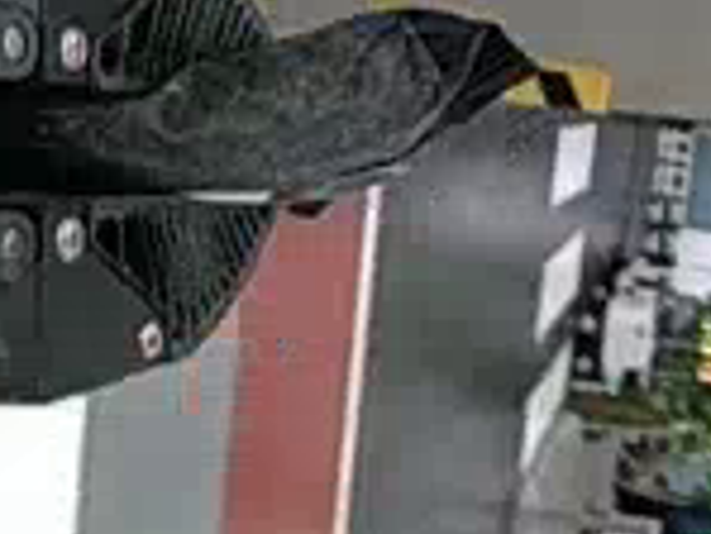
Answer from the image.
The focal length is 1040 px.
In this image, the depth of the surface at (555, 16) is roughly 7 feet.
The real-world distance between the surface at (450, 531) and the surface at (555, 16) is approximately 12 feet.
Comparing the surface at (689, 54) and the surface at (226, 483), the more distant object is the surface at (226, 483).
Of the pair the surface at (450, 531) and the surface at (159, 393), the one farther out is the surface at (450, 531).
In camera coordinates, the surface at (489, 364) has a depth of 19 feet.
